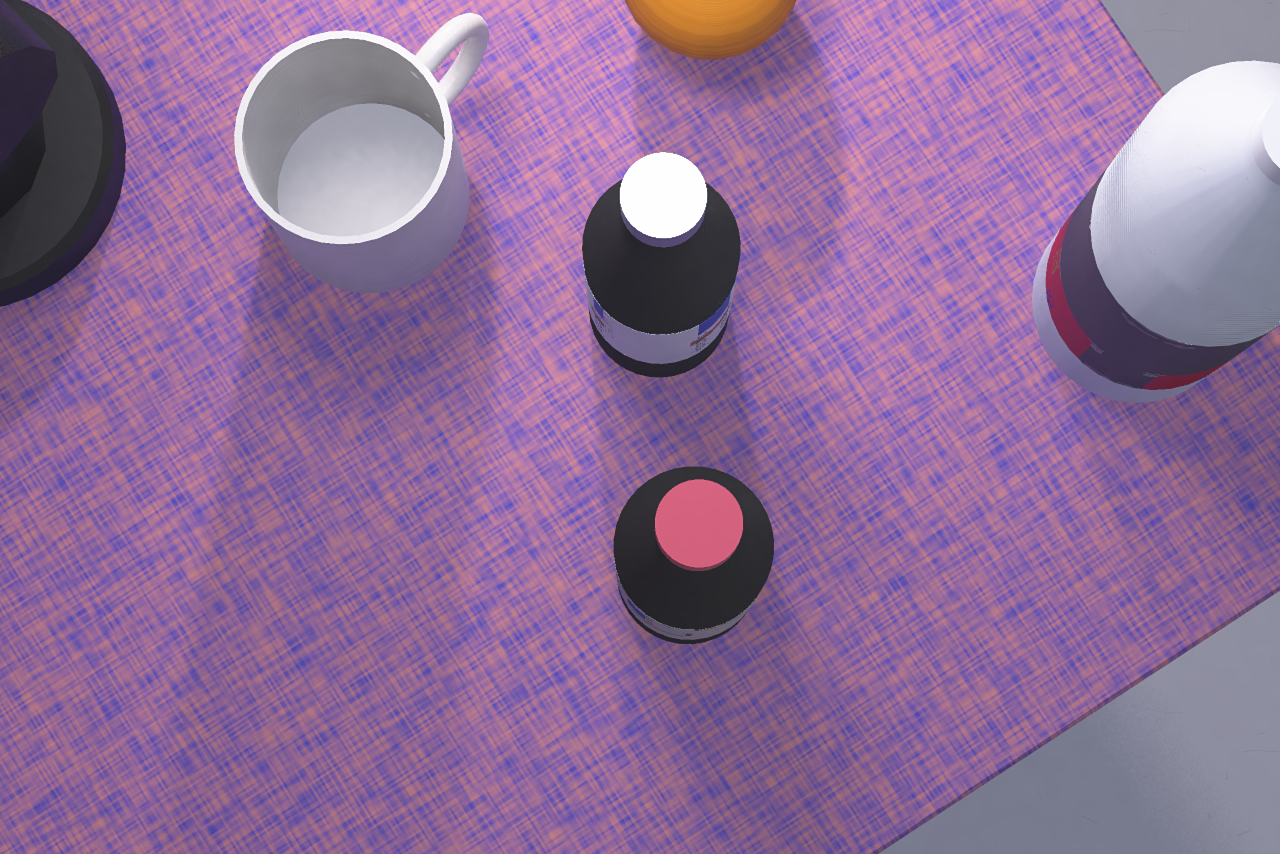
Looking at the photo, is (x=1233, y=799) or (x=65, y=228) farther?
(x=1233, y=799)

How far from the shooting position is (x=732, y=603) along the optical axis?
40.02 inches

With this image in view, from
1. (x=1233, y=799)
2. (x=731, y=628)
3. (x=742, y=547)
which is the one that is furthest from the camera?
(x=1233, y=799)

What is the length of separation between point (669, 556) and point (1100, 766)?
3.060 ft

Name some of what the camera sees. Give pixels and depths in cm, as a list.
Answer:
- mug [361, 153]: 118.5 cm

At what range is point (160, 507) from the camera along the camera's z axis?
1170 mm

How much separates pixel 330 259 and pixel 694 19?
0.589ft

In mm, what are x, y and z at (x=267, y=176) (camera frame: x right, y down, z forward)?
(-155, -104, 1152)

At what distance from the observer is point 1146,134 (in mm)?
948

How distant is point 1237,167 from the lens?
0.901 metres

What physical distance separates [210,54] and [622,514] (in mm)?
312

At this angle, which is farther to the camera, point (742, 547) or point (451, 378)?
point (451, 378)

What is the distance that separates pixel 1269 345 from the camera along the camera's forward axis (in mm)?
1179

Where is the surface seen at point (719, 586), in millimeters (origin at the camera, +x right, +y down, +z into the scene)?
(29, 58, 998)

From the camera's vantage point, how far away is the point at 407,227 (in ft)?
3.547

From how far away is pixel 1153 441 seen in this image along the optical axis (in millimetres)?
1174

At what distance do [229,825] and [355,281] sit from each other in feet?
0.765

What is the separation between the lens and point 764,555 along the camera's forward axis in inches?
40.12
